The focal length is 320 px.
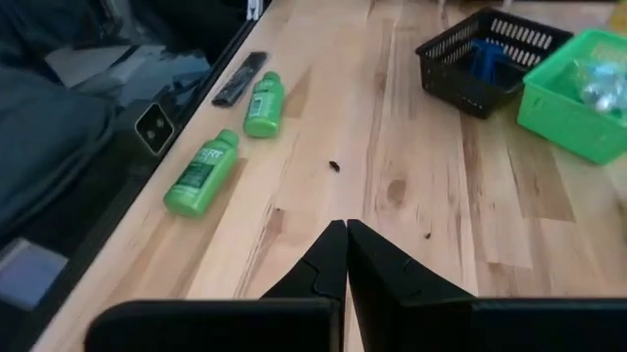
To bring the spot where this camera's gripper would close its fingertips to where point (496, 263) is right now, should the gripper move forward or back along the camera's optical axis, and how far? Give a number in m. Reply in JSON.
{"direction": "forward", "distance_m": 0.144}

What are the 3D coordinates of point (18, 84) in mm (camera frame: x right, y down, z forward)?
(-462, -143, 484)

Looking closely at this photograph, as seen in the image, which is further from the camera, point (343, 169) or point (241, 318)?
point (343, 169)

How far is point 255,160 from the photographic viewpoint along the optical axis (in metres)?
0.338

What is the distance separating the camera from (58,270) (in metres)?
0.267

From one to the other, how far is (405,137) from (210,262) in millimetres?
233

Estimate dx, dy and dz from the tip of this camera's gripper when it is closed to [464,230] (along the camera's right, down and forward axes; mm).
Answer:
(114, 26, 164)

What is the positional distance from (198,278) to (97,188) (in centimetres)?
36.9

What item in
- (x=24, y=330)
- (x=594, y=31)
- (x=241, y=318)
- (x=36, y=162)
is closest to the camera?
(x=241, y=318)

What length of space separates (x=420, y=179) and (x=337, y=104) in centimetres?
14.5

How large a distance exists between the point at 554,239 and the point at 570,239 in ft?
0.041

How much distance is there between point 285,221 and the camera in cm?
28.8

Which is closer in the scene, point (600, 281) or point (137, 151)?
point (600, 281)

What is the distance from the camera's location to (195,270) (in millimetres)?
263

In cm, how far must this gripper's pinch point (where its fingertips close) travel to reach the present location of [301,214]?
18.5

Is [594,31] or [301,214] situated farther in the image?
[594,31]

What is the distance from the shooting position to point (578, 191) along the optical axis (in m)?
0.292

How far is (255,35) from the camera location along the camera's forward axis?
519mm

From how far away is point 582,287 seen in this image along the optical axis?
9.36 inches

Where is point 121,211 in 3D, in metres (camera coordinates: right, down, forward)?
(-0.190, 0.032, 0.304)

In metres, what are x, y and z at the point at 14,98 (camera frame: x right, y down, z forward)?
(-0.453, -0.118, 0.469)

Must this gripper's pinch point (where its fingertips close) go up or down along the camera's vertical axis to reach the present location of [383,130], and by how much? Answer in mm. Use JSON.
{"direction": "up", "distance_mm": 72}

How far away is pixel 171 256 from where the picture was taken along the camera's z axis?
271mm

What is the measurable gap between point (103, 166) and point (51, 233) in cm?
13.0

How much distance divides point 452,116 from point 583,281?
201mm

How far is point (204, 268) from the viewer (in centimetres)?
26.3

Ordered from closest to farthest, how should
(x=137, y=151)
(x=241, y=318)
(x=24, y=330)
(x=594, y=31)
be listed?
(x=241, y=318)
(x=24, y=330)
(x=137, y=151)
(x=594, y=31)
